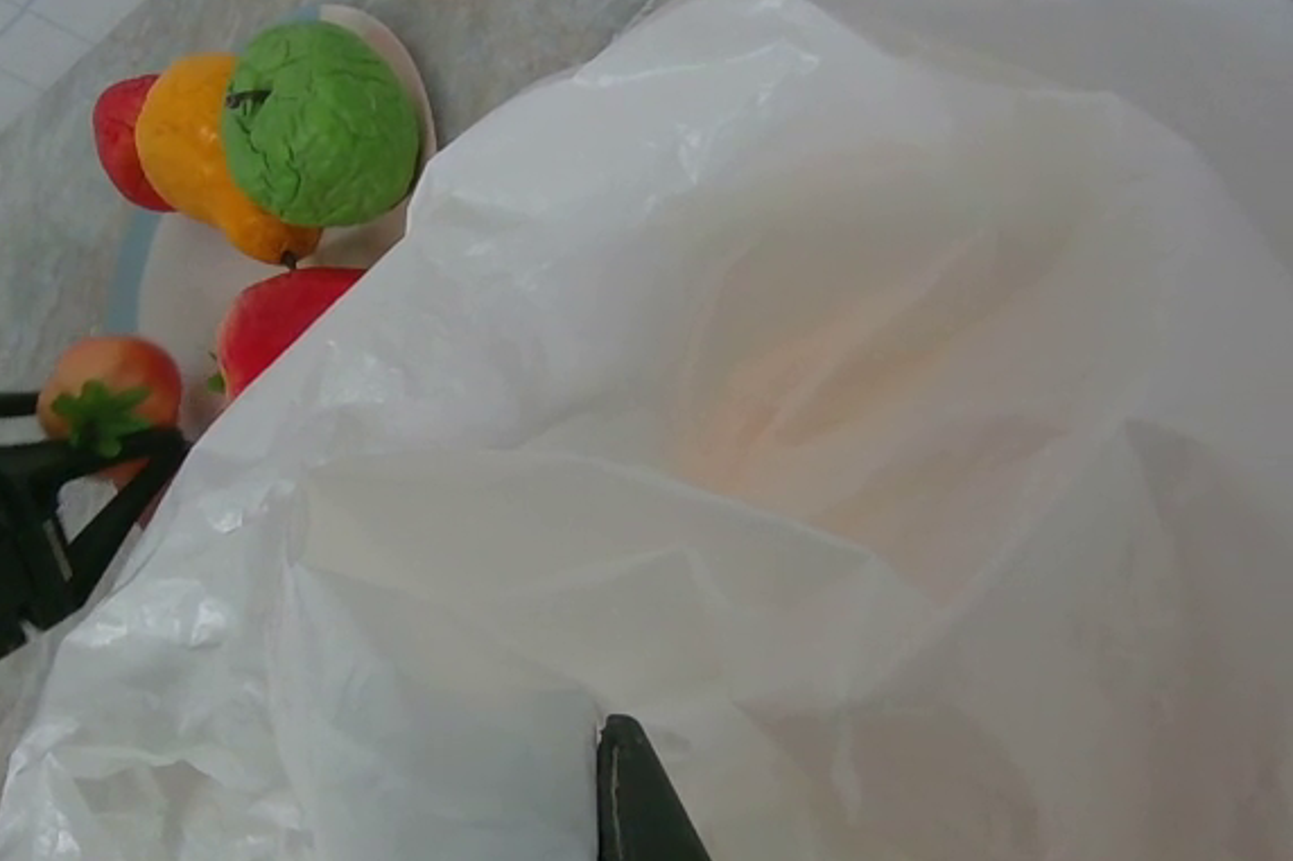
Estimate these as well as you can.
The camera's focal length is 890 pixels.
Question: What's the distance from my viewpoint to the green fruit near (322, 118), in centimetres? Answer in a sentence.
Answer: In this image, the depth of the green fruit near (322, 118) is roughly 29.3 centimetres.

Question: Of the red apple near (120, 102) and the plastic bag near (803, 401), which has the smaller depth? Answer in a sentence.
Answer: Between the red apple near (120, 102) and the plastic bag near (803, 401), the one that comes first in depth is the plastic bag.

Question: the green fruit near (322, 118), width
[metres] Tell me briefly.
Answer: In reality, the green fruit near (322, 118) is 0.067 metres wide.

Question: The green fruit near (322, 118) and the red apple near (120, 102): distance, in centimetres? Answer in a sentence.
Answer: The distance from the green fruit near (322, 118) to the red apple near (120, 102) is 14.9 centimetres.

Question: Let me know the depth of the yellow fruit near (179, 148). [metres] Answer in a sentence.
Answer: From the viewpoint of this photo, the yellow fruit near (179, 148) is 0.339 metres away.

